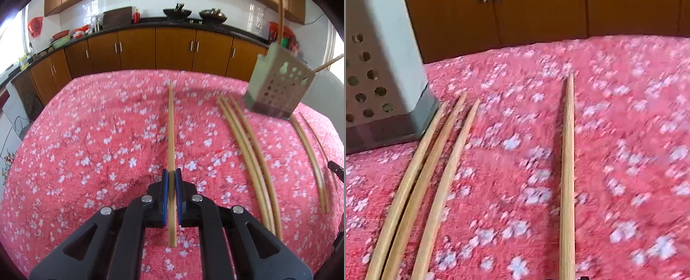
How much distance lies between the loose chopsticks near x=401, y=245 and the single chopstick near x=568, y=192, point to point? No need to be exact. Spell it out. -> nine centimetres
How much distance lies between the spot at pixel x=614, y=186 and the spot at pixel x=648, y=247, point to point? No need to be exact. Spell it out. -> four centimetres
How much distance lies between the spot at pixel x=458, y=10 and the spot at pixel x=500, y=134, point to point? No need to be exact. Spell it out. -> one hundred twenty-two centimetres
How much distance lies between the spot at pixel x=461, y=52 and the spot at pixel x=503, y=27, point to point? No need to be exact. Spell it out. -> twenty-two centimetres
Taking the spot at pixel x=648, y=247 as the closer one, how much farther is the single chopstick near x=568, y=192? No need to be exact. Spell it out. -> three centimetres
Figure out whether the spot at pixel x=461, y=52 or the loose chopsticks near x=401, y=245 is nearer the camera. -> the loose chopsticks near x=401, y=245
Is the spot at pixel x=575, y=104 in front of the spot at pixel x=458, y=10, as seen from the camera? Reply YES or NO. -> YES
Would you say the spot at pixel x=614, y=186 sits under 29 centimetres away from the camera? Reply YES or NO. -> YES
